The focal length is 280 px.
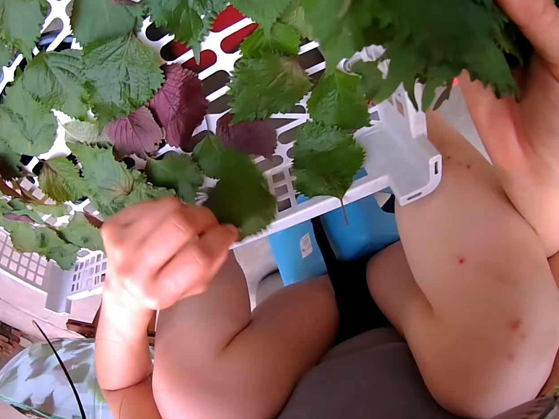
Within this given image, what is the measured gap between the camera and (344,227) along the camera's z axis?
467 millimetres

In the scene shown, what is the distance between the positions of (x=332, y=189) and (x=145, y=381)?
0.299 metres

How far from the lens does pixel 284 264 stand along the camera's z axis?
642 millimetres

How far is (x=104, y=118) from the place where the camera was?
0.596 feet

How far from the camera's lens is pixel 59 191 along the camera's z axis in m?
0.232

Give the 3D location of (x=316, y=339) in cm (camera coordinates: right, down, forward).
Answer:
(4.5, 15.6, 30.1)

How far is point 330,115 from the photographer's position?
0.245m

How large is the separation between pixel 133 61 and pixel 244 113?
0.347 feet

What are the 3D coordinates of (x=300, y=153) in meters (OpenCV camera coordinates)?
(0.021, -0.055, 0.266)

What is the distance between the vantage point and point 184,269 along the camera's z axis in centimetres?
15.1

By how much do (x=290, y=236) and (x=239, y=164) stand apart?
42.7cm

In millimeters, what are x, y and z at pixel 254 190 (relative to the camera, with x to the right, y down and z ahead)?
(-19, -14, 205)

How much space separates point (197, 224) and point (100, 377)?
284 mm

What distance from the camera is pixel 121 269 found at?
148 millimetres

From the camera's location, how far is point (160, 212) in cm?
15.9

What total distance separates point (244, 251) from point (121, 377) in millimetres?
709

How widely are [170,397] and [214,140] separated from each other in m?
0.254

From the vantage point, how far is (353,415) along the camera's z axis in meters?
0.176
